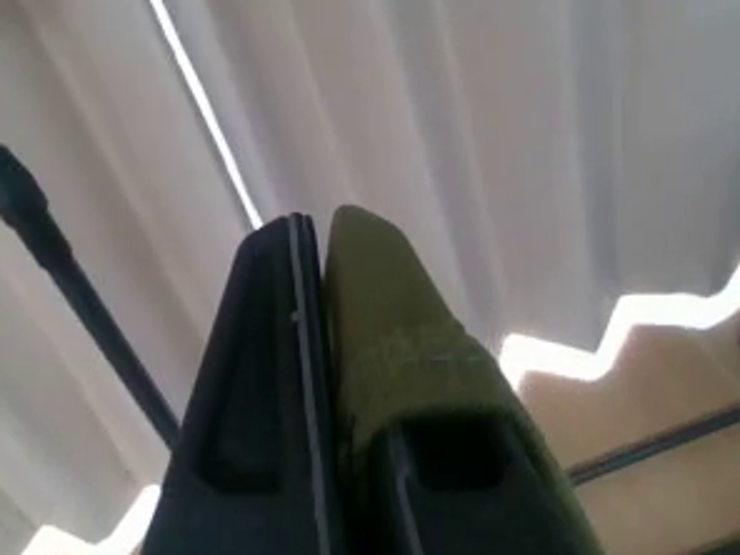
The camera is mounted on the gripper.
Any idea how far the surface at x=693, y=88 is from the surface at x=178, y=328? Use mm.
675 millimeters.

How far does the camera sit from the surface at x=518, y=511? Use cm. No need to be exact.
8 centimeters.

